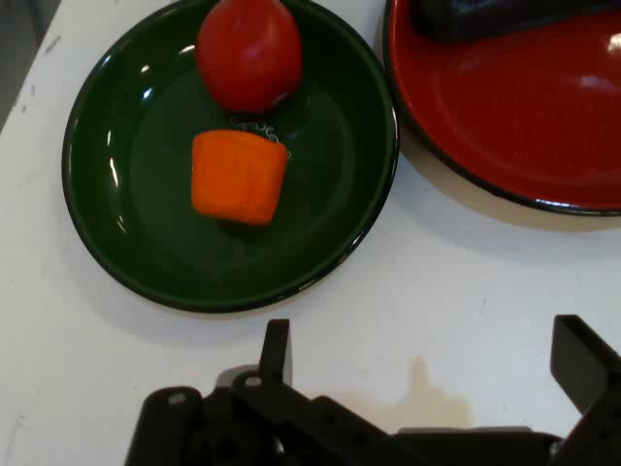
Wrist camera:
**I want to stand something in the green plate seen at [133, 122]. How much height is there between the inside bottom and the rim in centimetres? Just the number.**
3.1

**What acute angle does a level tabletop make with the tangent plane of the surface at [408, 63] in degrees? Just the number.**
53

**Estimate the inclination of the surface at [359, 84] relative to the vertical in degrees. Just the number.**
39

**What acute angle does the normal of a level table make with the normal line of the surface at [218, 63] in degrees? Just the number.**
40

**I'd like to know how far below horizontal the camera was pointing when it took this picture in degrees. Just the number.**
73

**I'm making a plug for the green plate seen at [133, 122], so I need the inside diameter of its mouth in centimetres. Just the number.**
21.5

